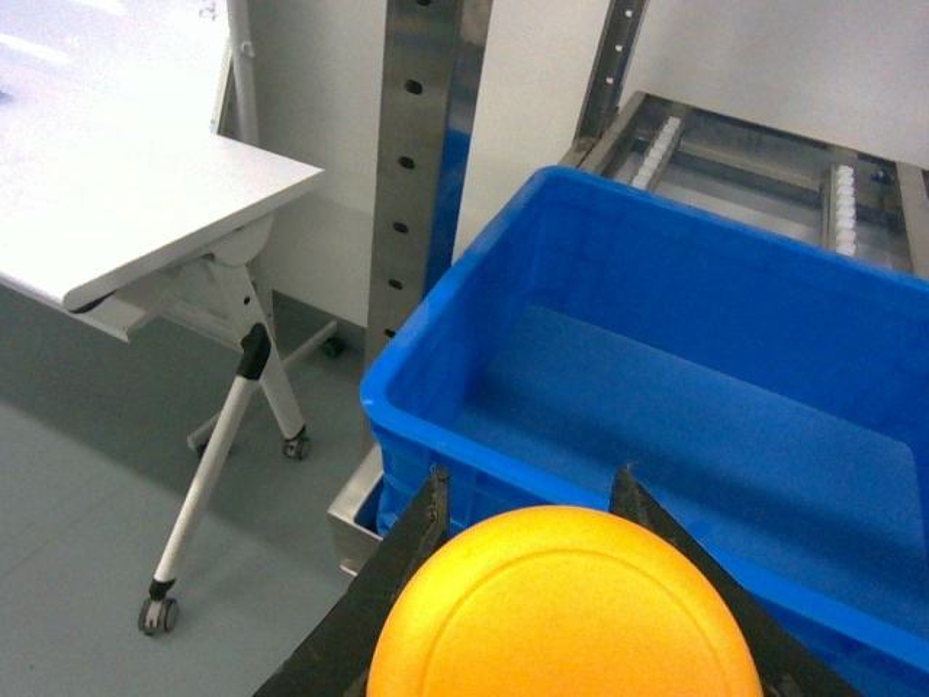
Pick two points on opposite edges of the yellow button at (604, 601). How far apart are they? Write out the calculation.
Physical size: about 3.7 cm
Opposite edges: (395, 601), (725, 601)
Size in the image = 725 - 395 = 330 px
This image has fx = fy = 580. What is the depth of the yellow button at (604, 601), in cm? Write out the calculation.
Distance from the camera = focal length * physical size / size in the image = 580 * 3.7 / 330 = 6.5 cm
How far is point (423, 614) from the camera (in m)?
0.063
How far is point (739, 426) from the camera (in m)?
0.532
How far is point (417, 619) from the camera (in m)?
0.065
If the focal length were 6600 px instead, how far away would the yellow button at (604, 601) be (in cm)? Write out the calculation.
Distance from the camera = focal length * physical size / size in the image = 6600 * 3.7 / 330 = 74.0 cm
